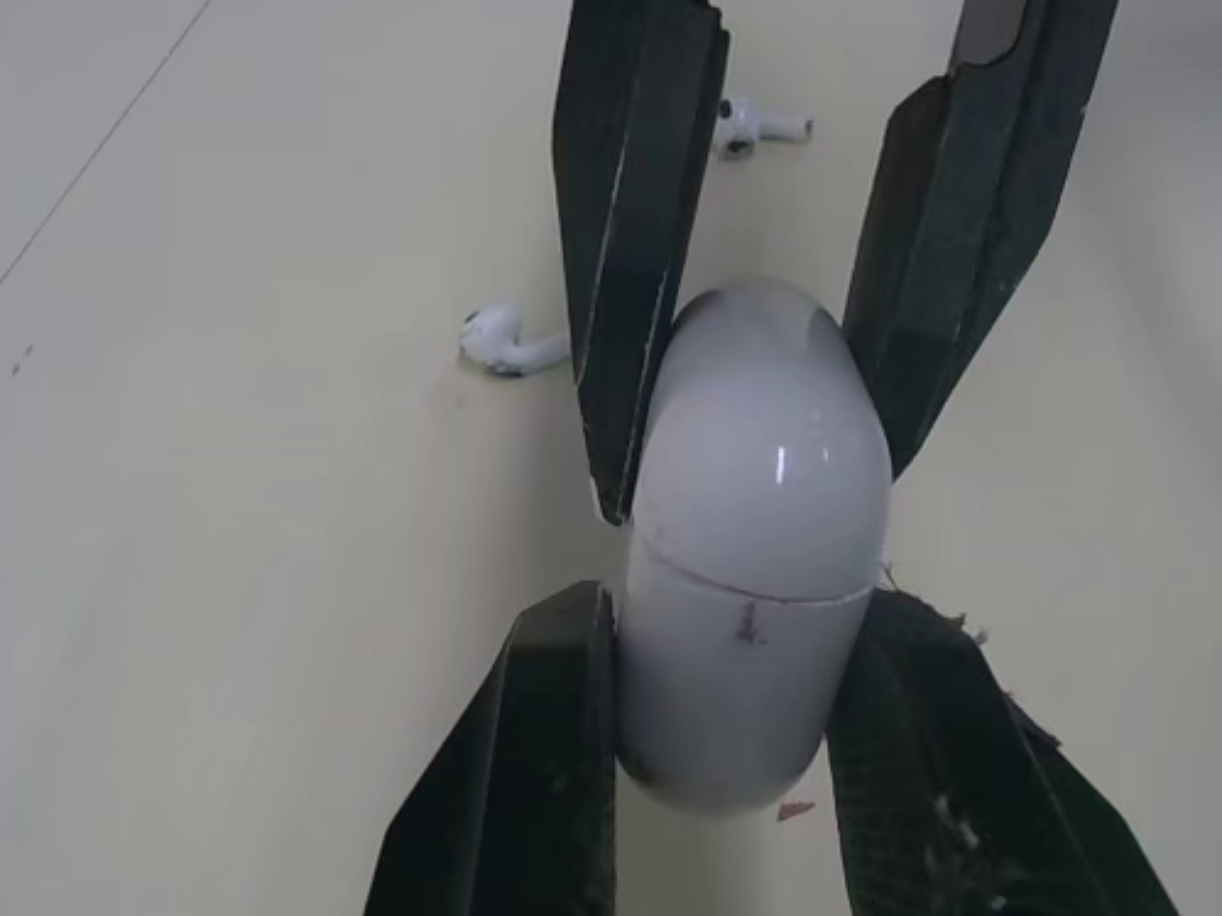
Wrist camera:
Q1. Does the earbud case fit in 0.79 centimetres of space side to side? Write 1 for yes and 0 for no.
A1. 0

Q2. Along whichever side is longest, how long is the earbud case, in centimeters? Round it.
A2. That's around 5 centimetres.

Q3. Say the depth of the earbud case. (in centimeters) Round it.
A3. It's about 7 centimetres away.

